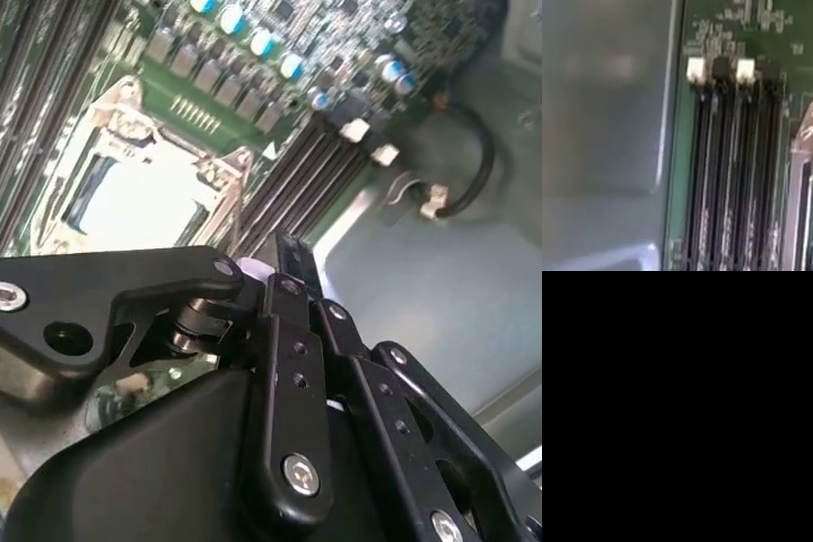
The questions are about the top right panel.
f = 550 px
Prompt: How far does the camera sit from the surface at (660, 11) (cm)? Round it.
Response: 23 centimeters

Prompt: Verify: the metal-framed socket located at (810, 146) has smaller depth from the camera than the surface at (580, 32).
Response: No

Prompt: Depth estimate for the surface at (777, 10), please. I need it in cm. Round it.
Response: 24 centimeters

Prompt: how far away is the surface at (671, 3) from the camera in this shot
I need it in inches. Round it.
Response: 10 inches

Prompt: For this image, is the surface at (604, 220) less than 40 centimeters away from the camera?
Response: Yes

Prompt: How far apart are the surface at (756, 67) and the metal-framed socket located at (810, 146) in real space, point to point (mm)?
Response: 40 millimeters

